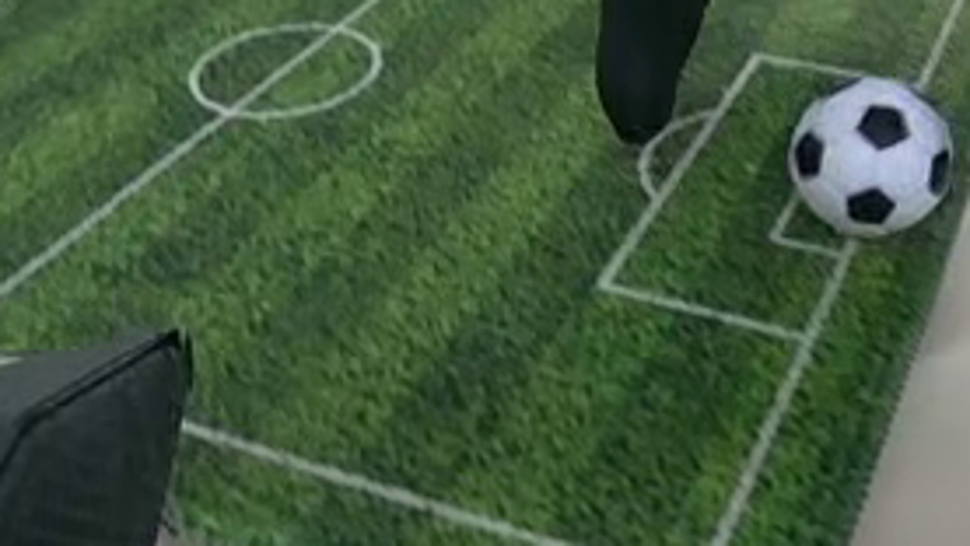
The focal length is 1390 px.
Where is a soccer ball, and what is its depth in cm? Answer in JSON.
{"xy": [870, 152], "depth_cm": 19.2}
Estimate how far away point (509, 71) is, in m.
0.242
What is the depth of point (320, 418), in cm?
16.7
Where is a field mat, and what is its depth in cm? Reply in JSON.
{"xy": [138, 222], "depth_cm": 20.4}
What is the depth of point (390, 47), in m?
0.250
